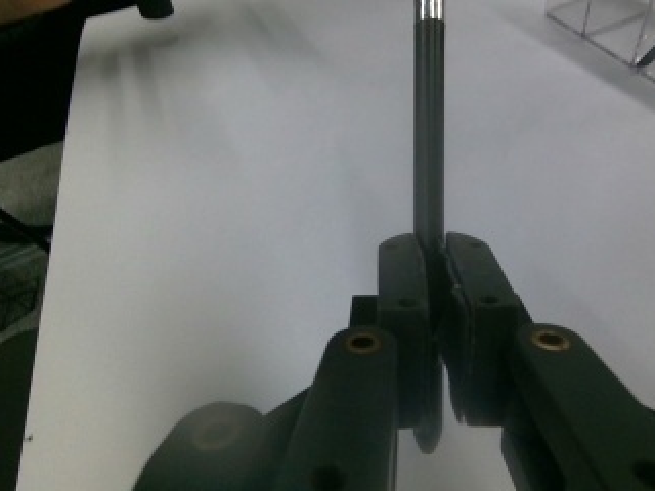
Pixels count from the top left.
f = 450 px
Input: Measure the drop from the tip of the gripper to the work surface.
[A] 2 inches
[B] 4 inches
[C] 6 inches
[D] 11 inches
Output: A
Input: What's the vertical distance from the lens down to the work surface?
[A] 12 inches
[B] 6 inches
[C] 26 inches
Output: B
